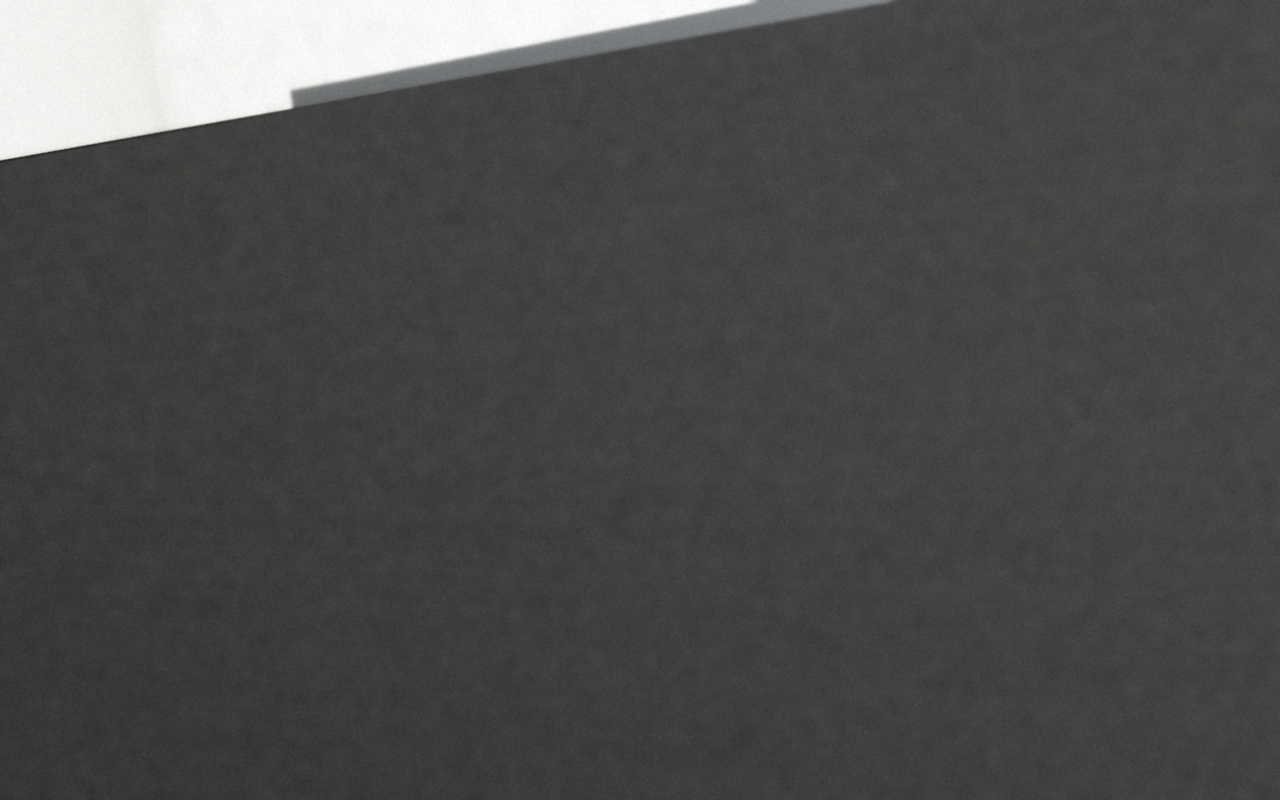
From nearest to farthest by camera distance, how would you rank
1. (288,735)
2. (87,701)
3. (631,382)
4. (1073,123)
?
(1073,123)
(631,382)
(288,735)
(87,701)

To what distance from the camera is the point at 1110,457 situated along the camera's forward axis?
0.138m

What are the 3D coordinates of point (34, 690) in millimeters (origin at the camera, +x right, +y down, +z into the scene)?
(-82, 39, 225)

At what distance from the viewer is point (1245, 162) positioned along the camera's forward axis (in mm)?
127

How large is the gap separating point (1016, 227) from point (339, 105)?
75 mm

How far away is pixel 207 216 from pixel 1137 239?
10.5cm

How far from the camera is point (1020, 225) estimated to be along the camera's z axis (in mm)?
138

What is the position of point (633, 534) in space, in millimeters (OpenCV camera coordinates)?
(-1, 13, 166)

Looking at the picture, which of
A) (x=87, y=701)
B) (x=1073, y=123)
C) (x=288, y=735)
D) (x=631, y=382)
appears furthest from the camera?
(x=87, y=701)

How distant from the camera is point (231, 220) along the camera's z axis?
0.614 ft

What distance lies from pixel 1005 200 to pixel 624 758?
0.071 meters

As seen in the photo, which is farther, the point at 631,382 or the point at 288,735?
the point at 288,735

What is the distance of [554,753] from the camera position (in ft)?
0.581

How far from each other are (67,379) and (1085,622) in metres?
0.130

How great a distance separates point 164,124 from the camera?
3435 mm

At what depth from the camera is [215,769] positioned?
0.683ft

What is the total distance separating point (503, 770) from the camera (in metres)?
0.182

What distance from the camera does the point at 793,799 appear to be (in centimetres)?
16.2

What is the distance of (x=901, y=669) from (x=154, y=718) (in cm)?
10.6

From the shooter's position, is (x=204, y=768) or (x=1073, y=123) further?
(x=204, y=768)

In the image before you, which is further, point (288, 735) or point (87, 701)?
point (87, 701)

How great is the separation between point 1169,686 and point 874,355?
37 mm

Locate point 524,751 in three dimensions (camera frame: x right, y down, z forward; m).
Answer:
(-0.012, 0.038, 0.179)
